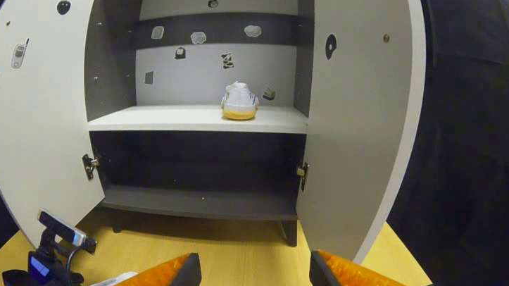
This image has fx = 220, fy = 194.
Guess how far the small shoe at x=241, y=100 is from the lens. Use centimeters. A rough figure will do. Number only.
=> 39
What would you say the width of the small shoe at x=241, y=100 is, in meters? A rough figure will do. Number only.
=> 0.07
